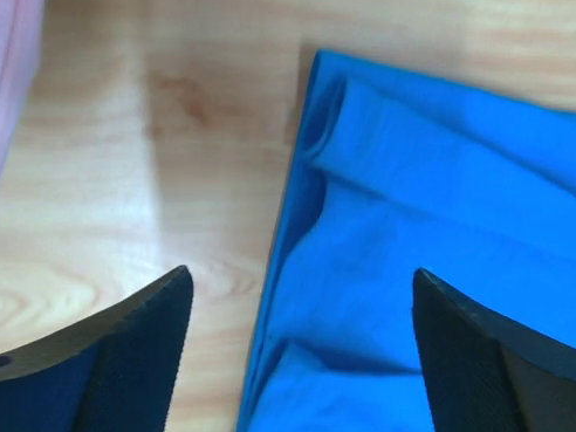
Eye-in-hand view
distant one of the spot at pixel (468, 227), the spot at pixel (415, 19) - The spot at pixel (468, 227).
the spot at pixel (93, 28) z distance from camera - 18 centimeters.
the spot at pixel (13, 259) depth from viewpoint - 20 centimeters.
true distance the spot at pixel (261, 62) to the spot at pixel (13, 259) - 14 centimeters.
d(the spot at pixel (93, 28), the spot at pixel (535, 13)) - 18 centimeters.
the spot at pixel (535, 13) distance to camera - 19 centimeters.
